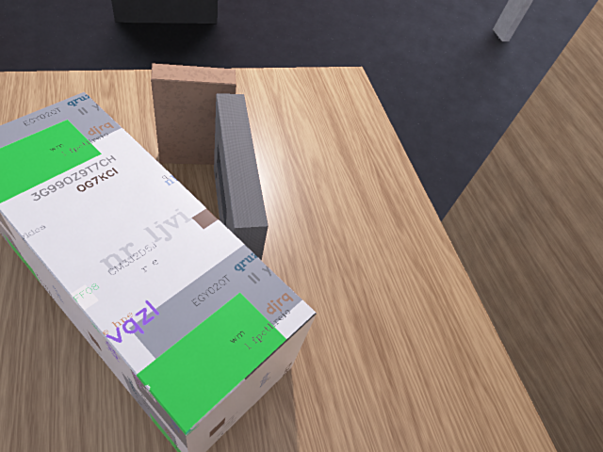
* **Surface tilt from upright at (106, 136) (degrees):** 90
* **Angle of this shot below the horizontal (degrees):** 53
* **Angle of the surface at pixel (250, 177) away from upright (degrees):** 90
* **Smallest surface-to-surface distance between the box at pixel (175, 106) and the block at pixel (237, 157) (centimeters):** 0.5
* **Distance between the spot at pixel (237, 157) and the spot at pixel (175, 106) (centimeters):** 9.0
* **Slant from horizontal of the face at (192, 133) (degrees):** 90
